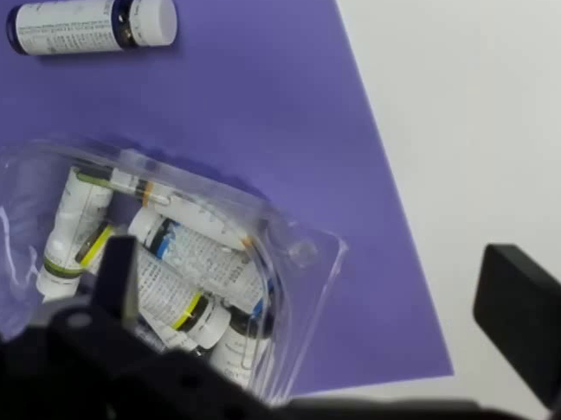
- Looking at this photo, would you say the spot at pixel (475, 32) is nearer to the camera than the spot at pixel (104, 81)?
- Yes.
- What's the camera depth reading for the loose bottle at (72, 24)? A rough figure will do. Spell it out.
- Twenty-seven centimetres.
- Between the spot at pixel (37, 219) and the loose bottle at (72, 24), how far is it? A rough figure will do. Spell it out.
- Ten centimetres.
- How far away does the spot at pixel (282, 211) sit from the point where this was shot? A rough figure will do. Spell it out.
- Twenty-nine centimetres.
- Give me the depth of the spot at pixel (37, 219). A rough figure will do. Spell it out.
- Thirty-one centimetres.
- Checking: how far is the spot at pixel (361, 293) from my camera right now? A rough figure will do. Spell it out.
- Thirty-one centimetres.
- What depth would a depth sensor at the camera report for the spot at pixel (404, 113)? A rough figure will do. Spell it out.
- Twenty-eight centimetres.
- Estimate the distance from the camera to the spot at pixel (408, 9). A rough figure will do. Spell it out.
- Twenty-six centimetres.
